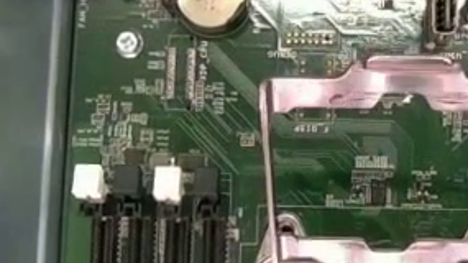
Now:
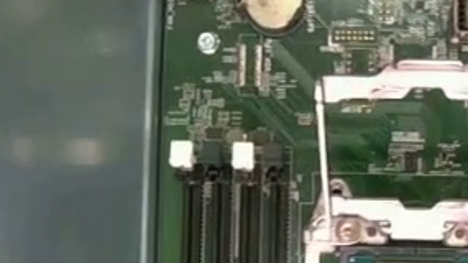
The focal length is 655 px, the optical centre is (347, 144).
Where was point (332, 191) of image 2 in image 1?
[281, 229]
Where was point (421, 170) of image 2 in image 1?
[390, 202]
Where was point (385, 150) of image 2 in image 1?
[346, 178]
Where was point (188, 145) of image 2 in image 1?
[96, 170]
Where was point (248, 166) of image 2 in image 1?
[175, 198]
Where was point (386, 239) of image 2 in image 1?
out of view
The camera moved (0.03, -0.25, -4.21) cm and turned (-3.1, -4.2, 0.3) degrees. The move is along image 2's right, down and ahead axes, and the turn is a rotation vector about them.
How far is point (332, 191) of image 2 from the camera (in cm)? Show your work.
Same point in image 1: (281, 229)
Lens distortion: small
Without the rotation = (281, 229) rotated by (3.1, 4.2, -0.3) degrees = (330, 193)
Disparity in x = 330 − 332 = -2 px, too small to triangulate
Depth ≈ 22.6 cm
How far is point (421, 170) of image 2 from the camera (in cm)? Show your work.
Same point in image 1: (390, 202)
Lens distortion: small
Without the rotation = (390, 202) rotated by (3.1, 4.2, -0.3) degrees = (439, 166)
Disparity in x = 439 − 421 = 18 px
Pixels from centre = 439 − 347 = 92 px
Depth = (focal length × move right − pixels from centre × move ahead) ÷ disparity = (655 × 0.03 − 92 × (-4.21)) ÷ 18 = (19.65 − (-387.32)) ÷ 18 = 406.97 ÷ 18 = 22.6 cm
